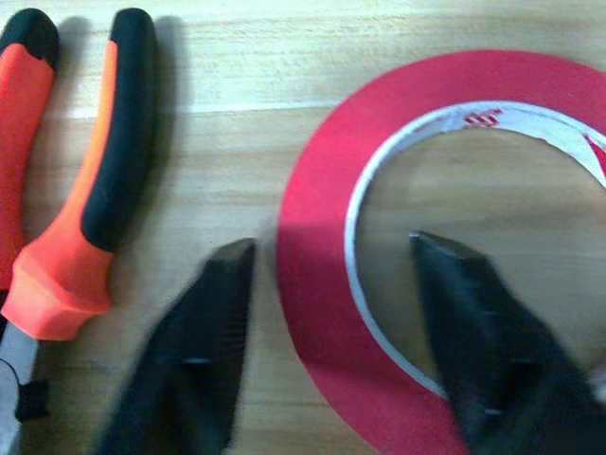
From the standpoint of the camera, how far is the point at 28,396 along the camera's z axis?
92 millimetres

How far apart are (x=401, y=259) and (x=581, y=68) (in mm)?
75

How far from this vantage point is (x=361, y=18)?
124 millimetres

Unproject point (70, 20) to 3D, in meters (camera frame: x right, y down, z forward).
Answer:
(-0.082, -0.075, 0.133)

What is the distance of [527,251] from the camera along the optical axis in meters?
0.10

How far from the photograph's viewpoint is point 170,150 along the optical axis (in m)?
0.12

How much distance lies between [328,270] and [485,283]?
3.8 cm

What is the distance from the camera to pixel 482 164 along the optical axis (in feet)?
0.35

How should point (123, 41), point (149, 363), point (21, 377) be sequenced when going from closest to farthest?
point (149, 363) < point (21, 377) < point (123, 41)

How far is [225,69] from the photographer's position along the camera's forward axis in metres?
0.12

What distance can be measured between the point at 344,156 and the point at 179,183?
5.1cm

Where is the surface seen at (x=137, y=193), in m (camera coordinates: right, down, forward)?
(-0.047, -0.010, 0.109)

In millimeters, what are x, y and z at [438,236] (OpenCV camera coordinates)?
(39, 3, 103)

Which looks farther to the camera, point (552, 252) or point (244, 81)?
point (244, 81)

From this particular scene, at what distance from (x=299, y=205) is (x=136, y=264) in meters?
0.05

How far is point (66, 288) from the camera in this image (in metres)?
0.10

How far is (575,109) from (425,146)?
0.134ft

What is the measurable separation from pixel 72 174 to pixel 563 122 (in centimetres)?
14.7

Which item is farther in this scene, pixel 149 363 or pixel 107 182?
pixel 107 182

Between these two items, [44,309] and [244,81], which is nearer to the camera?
[44,309]

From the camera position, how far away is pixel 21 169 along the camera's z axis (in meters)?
0.12

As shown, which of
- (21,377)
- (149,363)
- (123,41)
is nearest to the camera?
(149,363)

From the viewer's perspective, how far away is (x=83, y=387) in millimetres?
103
